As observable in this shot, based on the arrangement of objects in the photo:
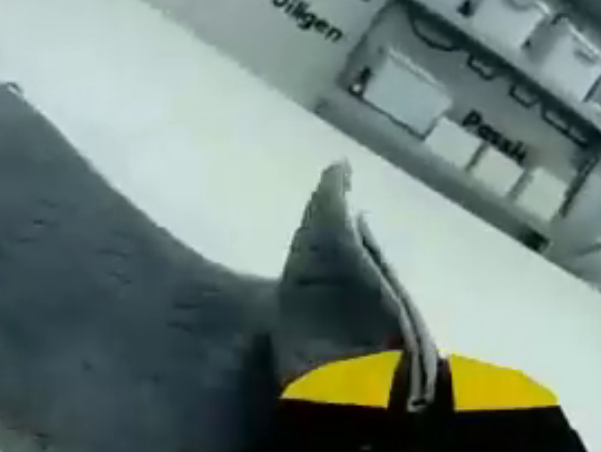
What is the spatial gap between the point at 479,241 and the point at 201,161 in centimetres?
52.1

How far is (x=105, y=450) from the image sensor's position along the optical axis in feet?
0.441

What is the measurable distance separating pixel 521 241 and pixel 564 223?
1.420m

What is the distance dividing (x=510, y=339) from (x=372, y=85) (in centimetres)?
186.2

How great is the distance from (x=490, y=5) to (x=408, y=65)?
0.487 metres

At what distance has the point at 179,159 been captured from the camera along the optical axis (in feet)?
1.284

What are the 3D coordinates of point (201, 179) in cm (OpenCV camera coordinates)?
(-8.2, -3.6, 38.2)

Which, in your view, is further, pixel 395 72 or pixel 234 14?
pixel 234 14

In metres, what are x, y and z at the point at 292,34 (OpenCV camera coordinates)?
(-0.070, -1.051, 2.474)

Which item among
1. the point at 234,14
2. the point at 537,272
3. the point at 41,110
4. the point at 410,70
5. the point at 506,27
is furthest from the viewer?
the point at 234,14

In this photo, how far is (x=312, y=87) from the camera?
2549mm

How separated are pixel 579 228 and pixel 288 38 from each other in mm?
1904

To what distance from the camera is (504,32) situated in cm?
172.1

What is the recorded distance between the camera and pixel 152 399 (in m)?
0.165

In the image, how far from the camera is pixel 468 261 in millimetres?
606

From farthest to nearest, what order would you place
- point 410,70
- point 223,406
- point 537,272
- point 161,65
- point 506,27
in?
point 410,70, point 506,27, point 537,272, point 161,65, point 223,406

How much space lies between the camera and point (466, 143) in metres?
2.091

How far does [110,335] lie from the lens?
0.179m

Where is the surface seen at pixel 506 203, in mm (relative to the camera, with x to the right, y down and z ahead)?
(970, -88, 2084)

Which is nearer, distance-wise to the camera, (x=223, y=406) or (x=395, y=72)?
(x=223, y=406)

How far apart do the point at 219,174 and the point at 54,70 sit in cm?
18.6

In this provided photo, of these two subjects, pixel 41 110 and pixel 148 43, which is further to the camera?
pixel 148 43

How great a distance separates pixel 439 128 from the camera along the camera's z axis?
2.084 m
